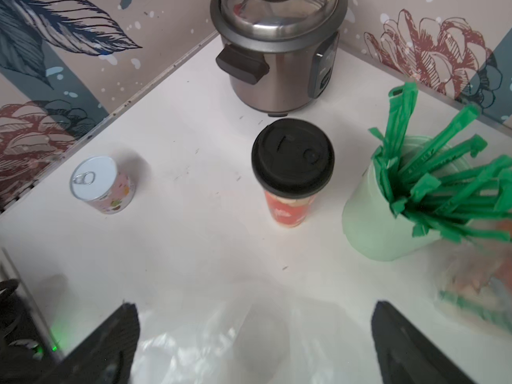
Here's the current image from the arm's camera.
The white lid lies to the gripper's left.
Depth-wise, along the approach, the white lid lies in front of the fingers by 12 inches.
